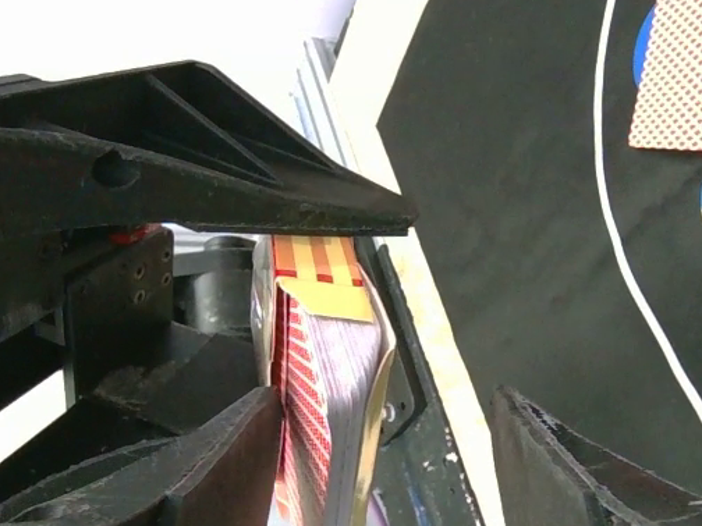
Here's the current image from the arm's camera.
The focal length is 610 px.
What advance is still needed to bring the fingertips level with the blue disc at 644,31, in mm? Roughly 164 millimetres.
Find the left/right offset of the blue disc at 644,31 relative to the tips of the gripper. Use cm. Estimate: 10.4 centimetres to the right.
